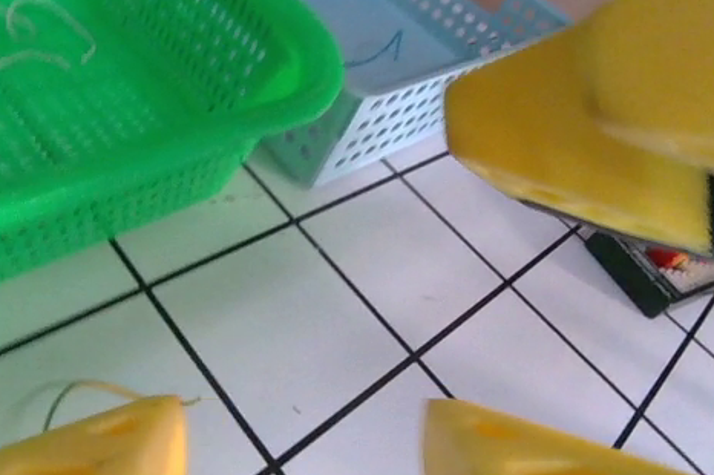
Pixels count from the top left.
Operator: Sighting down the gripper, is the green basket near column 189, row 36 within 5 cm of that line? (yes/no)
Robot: No
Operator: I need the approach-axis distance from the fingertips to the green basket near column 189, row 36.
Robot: 29.6 cm
